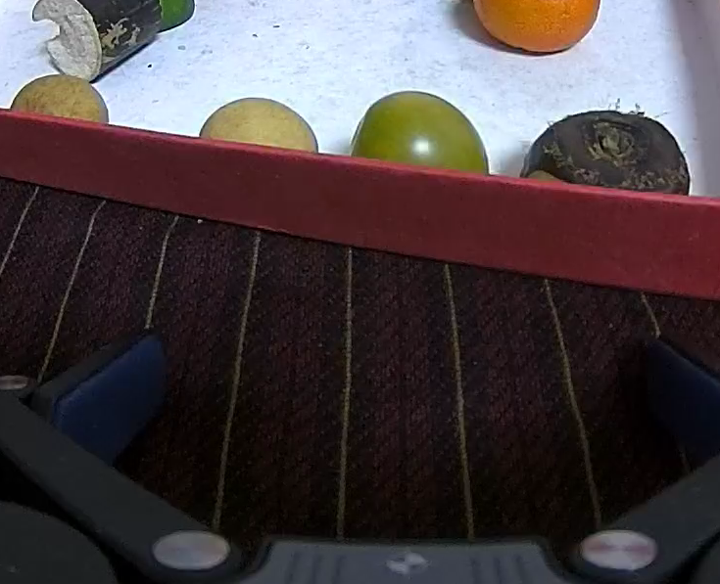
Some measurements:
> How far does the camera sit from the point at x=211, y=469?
Looks like 143 mm.
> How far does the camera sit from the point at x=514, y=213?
Looks like 156 mm.
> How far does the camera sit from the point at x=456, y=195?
Looks like 156 mm.
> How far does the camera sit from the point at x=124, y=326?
Looks like 169 mm.
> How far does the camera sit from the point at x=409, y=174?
Looks like 155 mm.
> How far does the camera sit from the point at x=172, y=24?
Looks like 263 mm.
